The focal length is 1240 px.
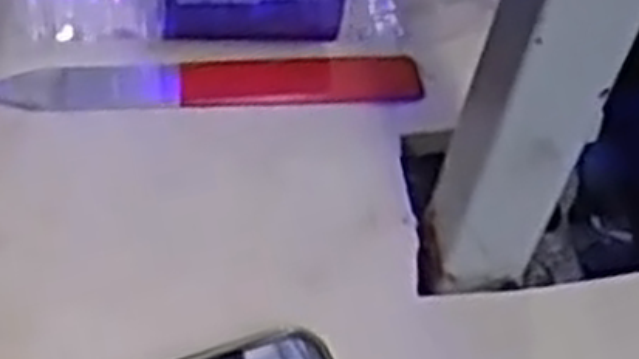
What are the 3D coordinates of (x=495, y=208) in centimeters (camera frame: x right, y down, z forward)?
(5.8, 0.9, 41.6)

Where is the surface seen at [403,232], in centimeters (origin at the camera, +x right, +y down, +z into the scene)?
(3.0, 1.9, 45.8)

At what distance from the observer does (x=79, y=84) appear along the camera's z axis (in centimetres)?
48.4

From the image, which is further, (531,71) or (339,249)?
(339,249)

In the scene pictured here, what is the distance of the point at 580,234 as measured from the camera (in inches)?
22.12

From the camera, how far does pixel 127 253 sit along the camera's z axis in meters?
0.432

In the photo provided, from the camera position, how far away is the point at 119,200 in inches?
17.70

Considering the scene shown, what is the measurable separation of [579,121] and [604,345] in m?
0.096

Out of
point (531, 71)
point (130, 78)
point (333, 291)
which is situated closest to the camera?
point (531, 71)

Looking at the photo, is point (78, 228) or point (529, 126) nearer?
point (529, 126)

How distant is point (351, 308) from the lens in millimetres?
428

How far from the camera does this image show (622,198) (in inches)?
22.72

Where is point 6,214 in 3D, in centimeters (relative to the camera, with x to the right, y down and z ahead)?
(-11.3, 1.3, 44.2)

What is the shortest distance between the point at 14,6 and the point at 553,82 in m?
0.230

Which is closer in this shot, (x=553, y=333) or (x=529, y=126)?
(x=529, y=126)

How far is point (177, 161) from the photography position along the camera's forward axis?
46.4 cm

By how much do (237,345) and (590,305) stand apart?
12.5 centimetres

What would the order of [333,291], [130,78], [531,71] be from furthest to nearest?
[130,78] → [333,291] → [531,71]

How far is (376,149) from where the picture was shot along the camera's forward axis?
1.573ft

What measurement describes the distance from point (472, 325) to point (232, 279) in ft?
0.275

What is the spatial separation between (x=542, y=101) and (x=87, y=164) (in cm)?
17.8

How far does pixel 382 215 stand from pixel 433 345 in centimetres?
5.6

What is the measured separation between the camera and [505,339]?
43.4 cm
